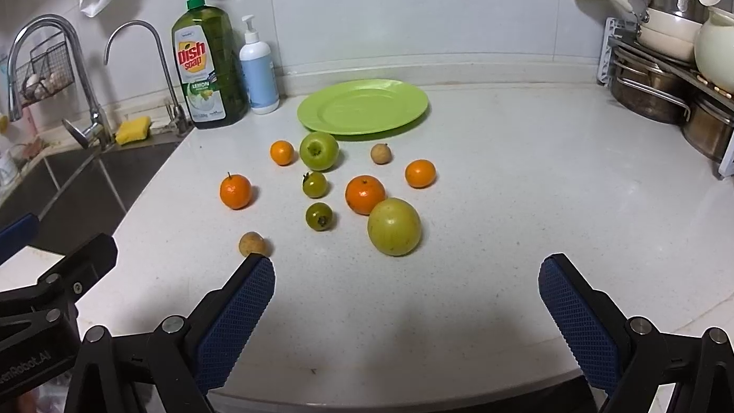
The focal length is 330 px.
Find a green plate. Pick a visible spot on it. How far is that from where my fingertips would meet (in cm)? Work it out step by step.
Where the fingertips would meet: pixel (409, 249), depth ≈ 12.9 cm
Green plate: pixel (365, 106), depth ≈ 56.7 cm
Ahead = object depth − fingertip depth = 56.7 − 12.9 = 43.8 cm
Right of the fingertips ≈ -7.4 cm
Down from the fingertips ≈ -12.9 cm
Straight-line distance = √(ahead² + right² + down²) = √(43.8² + (-7.4)² + (-12.9)²) = 46.3 cm
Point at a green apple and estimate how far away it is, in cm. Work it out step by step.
Pixel: (318, 149)
Edges: (299, 151), (338, 151)
Size in the image = 338 − 299 = 39 px
Real size ≈ 5.0 cm
Distance from the camera = focal length × real size / size in the image = 330 × 5.0 / 39 = 42.3 cm
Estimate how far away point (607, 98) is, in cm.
61.2
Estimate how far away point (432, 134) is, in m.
0.48
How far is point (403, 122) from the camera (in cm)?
48.0
